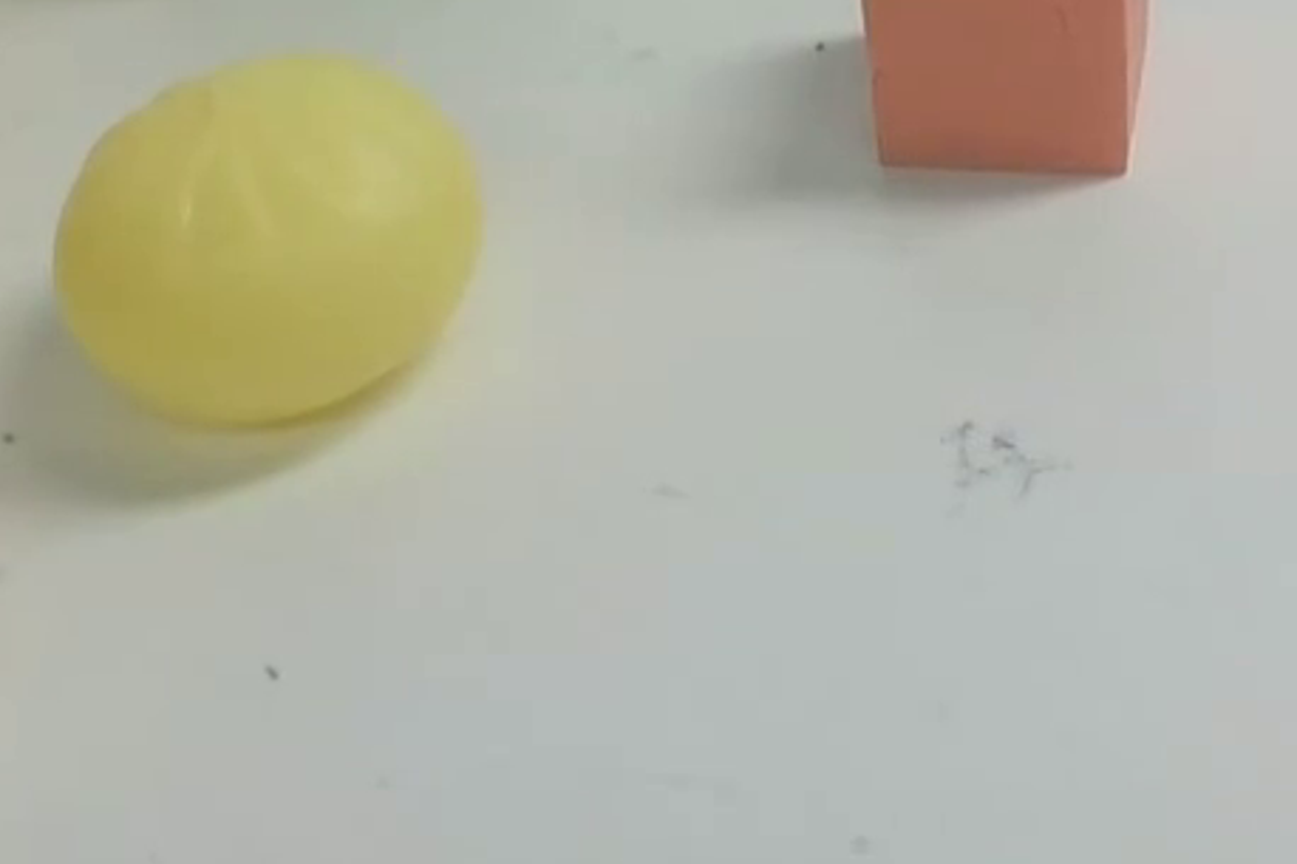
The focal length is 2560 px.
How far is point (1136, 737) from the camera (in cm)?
26.9
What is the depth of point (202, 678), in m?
0.298
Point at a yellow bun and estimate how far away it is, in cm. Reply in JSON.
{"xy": [276, 211], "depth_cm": 30.5}
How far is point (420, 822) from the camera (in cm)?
27.7
